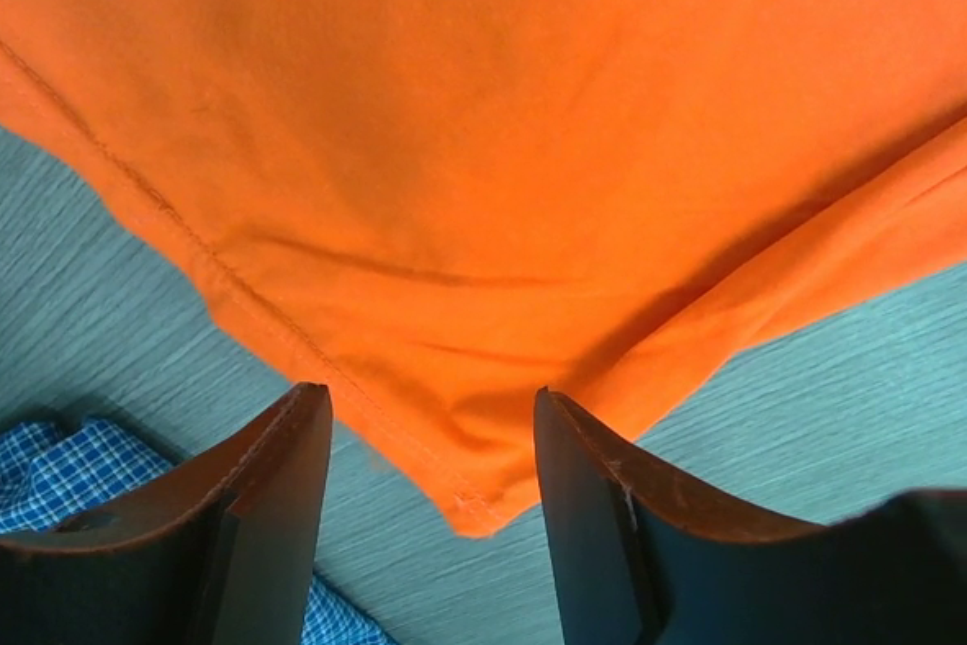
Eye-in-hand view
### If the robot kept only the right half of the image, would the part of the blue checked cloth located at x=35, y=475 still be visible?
No.

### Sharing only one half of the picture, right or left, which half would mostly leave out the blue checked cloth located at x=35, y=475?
Right.

